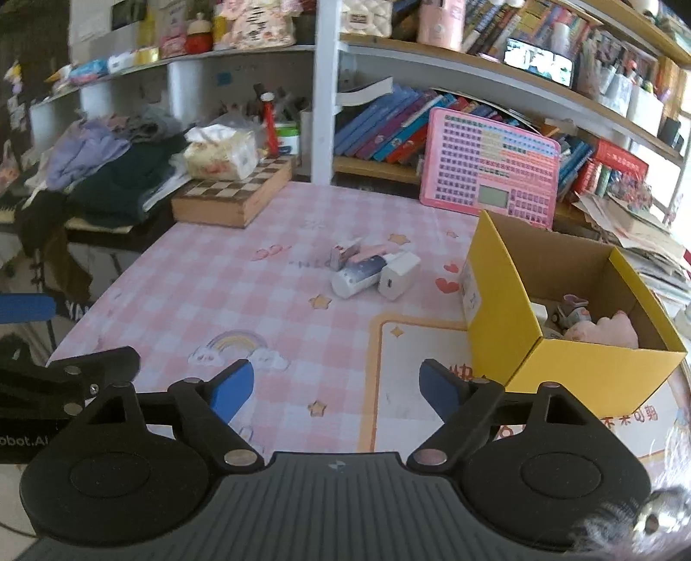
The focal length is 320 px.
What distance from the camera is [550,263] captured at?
37.6cm

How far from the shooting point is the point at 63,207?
0.489 meters

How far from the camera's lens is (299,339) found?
339 mm

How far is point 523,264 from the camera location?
1.275ft

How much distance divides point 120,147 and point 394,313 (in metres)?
0.624

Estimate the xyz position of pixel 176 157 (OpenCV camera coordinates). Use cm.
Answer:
(-33.1, -27.3, 58.1)

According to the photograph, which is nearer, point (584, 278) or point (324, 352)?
point (324, 352)

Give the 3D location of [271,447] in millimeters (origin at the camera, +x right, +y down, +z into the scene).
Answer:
(-53, 134, 242)

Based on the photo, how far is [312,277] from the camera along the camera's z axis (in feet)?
1.382

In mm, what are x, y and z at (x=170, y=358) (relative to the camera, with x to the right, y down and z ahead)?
(-172, 75, 301)

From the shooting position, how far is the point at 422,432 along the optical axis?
260 mm

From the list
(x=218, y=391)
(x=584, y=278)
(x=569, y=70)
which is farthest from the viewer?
(x=569, y=70)

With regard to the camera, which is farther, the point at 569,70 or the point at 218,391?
the point at 569,70

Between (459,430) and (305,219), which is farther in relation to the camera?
(305,219)

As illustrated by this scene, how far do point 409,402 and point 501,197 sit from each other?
522mm

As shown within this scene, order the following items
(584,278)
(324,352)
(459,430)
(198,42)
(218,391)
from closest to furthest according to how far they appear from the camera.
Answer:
(459,430), (218,391), (324,352), (584,278), (198,42)

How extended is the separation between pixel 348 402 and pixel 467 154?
55.8 centimetres

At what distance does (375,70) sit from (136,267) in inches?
29.69

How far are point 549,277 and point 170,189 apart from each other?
0.662 metres

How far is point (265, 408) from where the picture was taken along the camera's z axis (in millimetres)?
271

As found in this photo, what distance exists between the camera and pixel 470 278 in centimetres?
37.5

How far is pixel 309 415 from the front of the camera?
0.270 metres

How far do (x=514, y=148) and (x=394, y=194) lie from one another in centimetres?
29.9
